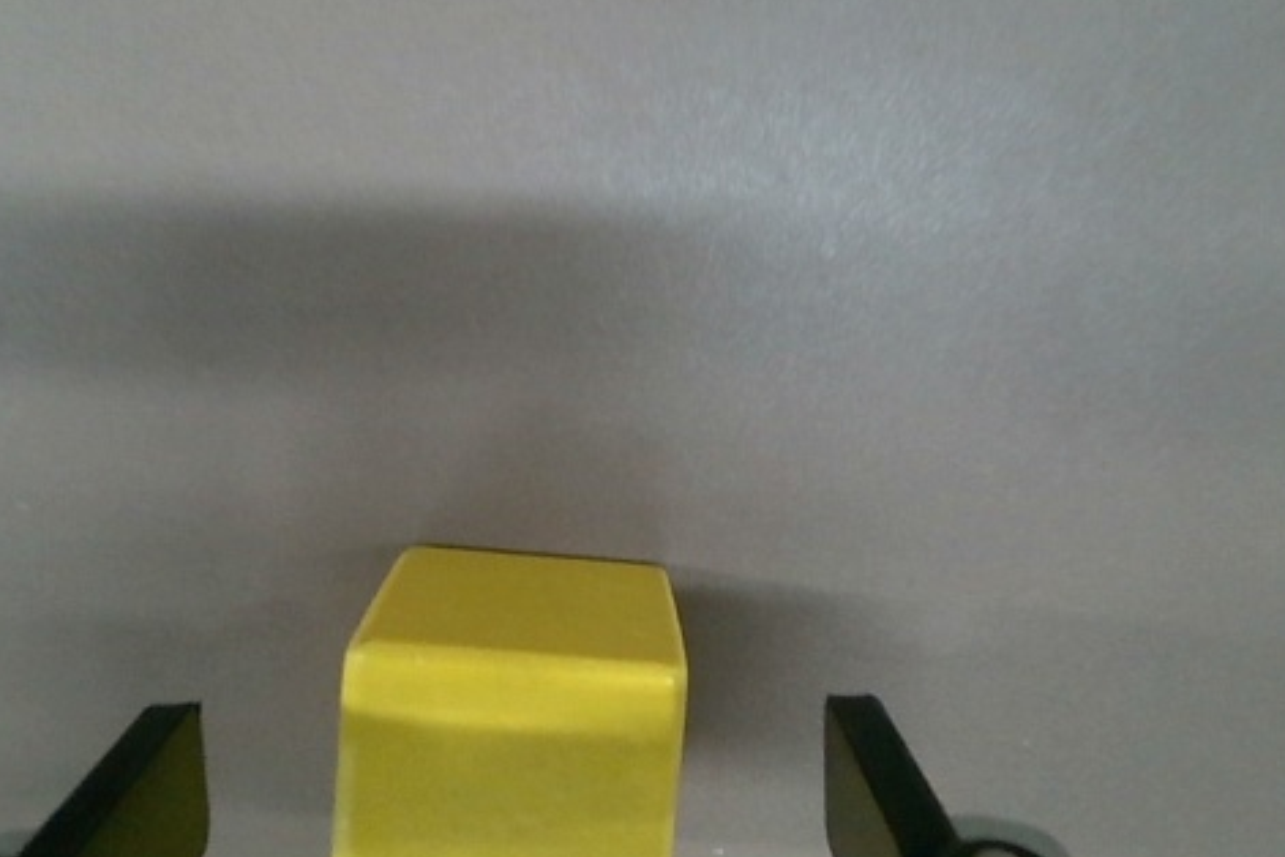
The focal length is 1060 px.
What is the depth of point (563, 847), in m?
0.15
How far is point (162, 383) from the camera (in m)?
0.19
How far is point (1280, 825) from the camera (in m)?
0.20
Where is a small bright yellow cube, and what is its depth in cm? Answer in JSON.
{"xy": [514, 683], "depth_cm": 15.2}
